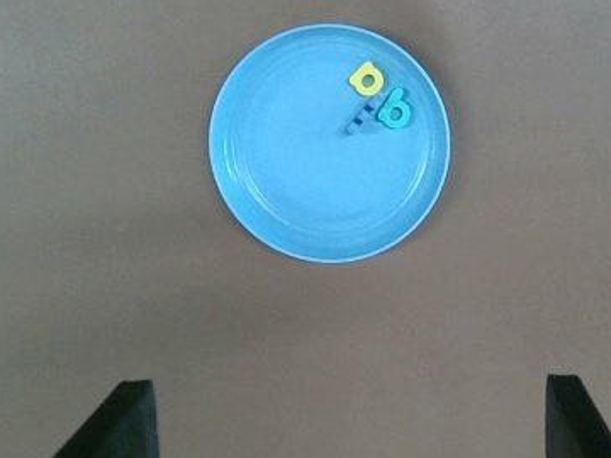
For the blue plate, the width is 197 mm.
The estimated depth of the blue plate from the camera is 564 mm.
